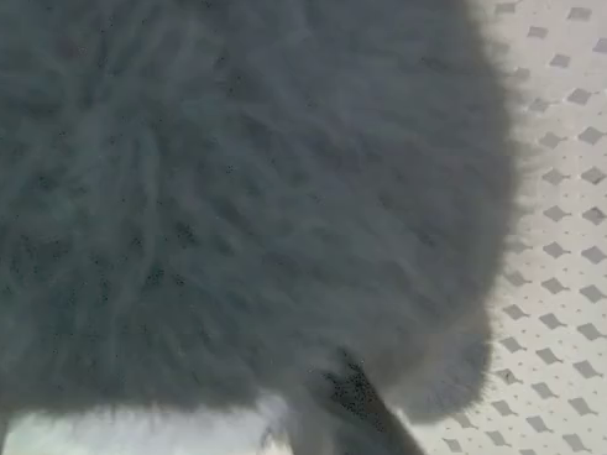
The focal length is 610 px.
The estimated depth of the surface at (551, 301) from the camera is 25.1 cm.
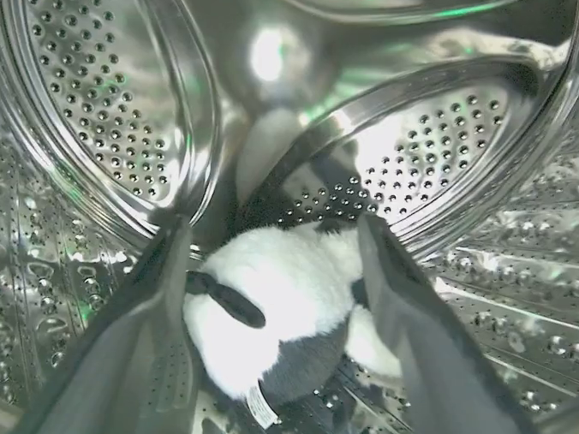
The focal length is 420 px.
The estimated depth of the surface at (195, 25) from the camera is 36.4 cm.
